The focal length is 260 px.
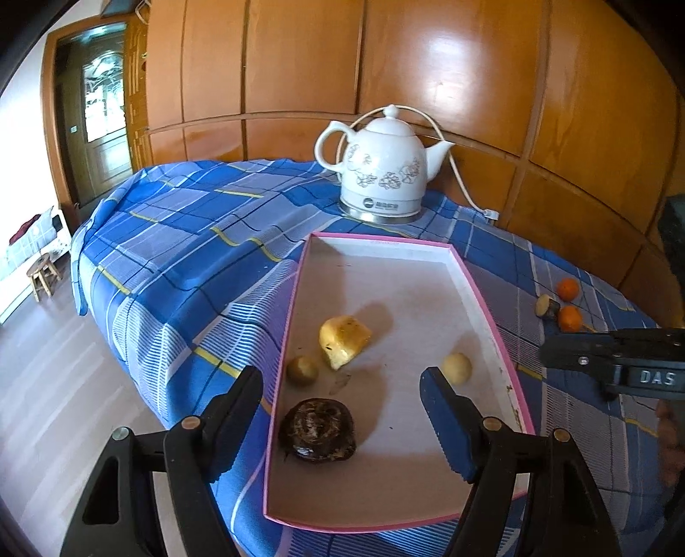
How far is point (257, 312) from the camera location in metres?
0.228

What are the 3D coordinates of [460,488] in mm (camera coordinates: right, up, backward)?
(84, -132, -135)

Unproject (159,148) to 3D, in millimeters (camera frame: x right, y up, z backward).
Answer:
(-857, 709, -871)

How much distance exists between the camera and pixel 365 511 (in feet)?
0.415

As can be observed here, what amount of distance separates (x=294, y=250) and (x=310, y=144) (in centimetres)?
42.9

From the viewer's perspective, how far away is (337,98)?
48.5 centimetres

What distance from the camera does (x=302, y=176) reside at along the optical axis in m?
0.572

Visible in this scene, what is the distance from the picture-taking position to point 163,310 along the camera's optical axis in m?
0.239

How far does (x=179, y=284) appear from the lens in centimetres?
27.0

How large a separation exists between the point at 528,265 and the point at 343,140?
19.23 inches

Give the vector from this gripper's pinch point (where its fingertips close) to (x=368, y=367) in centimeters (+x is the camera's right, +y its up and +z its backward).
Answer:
(2.3, -2.2, -8.0)

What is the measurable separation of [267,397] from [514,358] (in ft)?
0.786

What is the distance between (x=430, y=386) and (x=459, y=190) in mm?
529

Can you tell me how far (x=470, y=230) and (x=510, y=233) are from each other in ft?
0.402

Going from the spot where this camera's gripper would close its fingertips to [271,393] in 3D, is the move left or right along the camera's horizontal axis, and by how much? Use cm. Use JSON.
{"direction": "left", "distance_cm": 5.0}

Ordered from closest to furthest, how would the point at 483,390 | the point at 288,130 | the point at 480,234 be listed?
the point at 483,390, the point at 480,234, the point at 288,130

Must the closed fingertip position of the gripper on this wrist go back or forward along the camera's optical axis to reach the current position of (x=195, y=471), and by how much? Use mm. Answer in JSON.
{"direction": "back", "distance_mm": 82}

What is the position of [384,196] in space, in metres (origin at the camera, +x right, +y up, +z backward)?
(0.067, 0.159, -0.381)

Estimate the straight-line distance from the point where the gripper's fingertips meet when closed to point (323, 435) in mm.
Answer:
50

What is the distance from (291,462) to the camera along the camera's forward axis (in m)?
0.149

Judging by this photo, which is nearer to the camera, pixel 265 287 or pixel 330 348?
pixel 330 348

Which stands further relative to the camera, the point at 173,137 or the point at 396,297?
the point at 173,137

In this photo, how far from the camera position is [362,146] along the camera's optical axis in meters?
0.357

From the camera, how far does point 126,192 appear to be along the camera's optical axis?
0.500 m

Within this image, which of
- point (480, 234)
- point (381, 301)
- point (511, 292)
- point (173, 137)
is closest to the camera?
point (381, 301)

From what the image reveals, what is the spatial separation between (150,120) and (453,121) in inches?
50.82

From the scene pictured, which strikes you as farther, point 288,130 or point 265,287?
point 288,130
